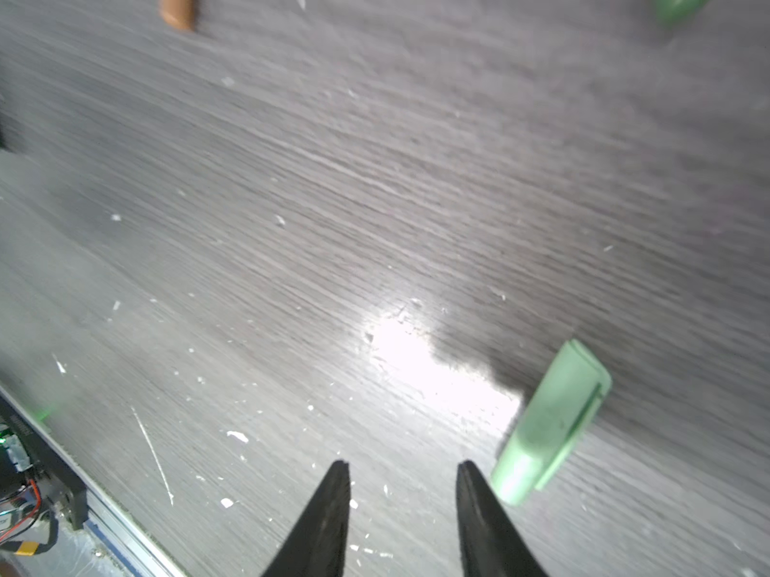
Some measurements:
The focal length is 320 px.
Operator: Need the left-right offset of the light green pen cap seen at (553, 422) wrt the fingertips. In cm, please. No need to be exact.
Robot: right 5 cm
